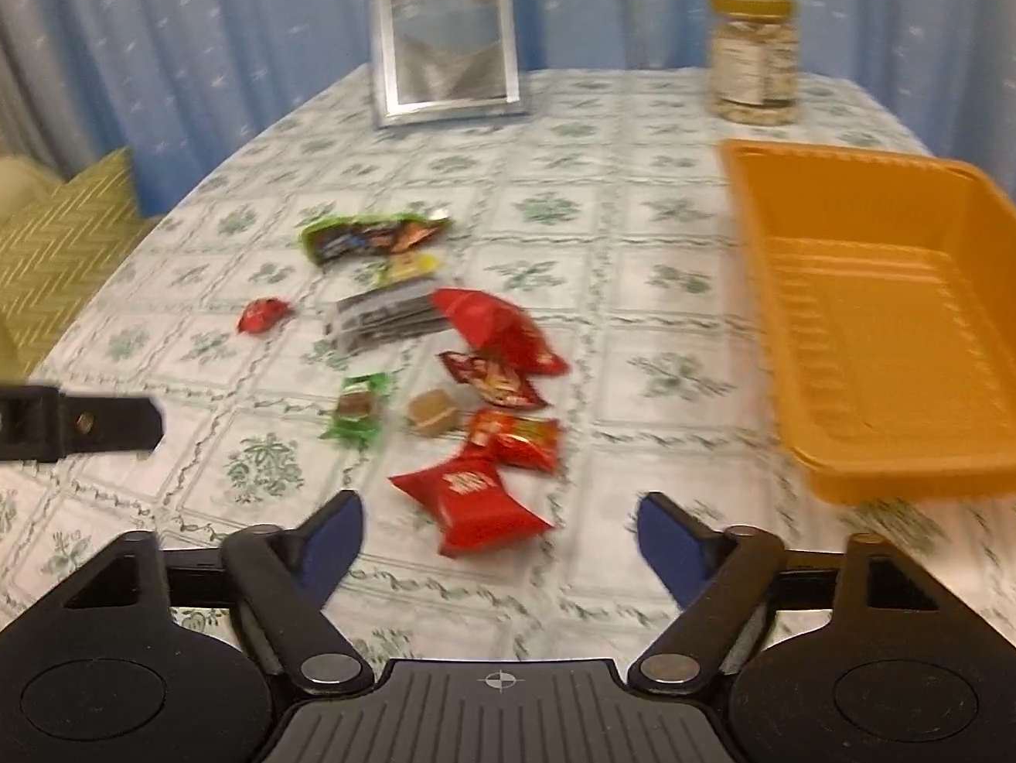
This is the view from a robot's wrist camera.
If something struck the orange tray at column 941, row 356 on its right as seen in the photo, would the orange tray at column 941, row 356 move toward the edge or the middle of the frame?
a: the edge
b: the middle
b
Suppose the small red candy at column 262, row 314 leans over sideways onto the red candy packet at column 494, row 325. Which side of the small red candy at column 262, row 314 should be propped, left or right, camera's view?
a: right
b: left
a
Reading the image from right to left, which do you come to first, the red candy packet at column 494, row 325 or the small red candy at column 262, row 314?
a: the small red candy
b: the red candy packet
b
